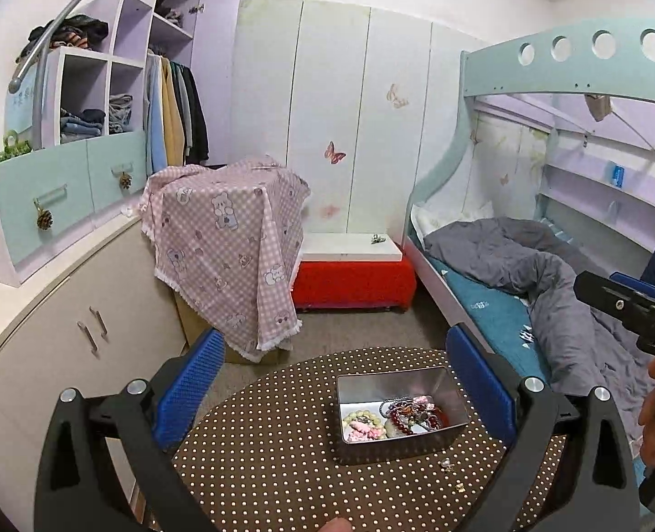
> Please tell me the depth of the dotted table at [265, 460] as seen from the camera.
26.2 centimetres.
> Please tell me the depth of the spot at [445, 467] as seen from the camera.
24.9 centimetres.
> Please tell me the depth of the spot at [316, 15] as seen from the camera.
111.1 centimetres.
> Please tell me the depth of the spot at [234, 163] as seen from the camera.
136.0 centimetres.
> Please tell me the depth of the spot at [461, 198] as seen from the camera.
168.1 centimetres.
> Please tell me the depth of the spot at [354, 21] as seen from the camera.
114.1 centimetres.
